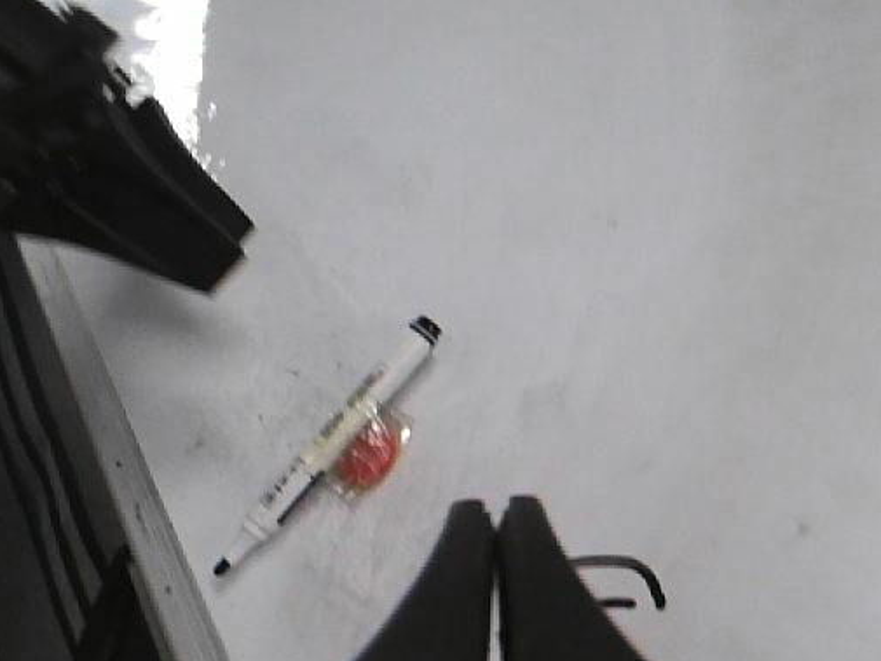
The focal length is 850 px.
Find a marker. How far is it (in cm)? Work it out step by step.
Position in the image: (388, 379)
Opposite edges: (217, 574), (435, 322)
Size in pixels = √((435 - 217)² + (574 - 322)²) = 333 px
True size ≈ 14.1 cm
Distance from the camera = focal length × true size / size in pixels = 850 × 14.1 / 333 = 36.0 cm
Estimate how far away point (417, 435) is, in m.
0.377
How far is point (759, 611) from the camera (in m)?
0.297
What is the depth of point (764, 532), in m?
0.310
